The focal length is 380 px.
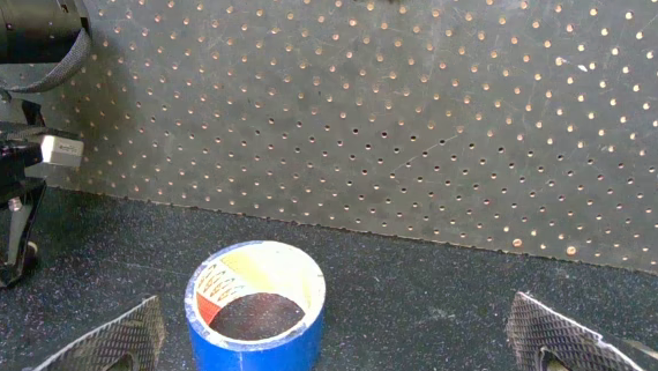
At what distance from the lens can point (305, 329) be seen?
219mm

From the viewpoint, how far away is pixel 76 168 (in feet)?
1.351

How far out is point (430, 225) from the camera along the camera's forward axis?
377mm

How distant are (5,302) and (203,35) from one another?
258 mm

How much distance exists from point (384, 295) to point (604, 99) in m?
0.246

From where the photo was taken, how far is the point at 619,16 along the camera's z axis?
0.284m

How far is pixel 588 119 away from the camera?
31.6 cm

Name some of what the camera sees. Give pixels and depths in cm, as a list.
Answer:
- blue tape roll (256, 311): 29.2 cm

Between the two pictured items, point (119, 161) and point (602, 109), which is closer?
point (602, 109)

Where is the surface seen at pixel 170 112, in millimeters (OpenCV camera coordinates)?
(-153, -70, 368)

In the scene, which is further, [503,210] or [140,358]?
[503,210]

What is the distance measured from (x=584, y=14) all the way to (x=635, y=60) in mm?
58

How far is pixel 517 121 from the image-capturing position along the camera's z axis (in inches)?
12.80

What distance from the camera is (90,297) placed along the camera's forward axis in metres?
0.293

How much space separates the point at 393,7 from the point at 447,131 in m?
0.115

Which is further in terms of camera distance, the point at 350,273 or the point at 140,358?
the point at 350,273

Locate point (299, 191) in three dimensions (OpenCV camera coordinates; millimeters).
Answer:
(-29, 6, 382)

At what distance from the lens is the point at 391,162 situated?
1.165 feet
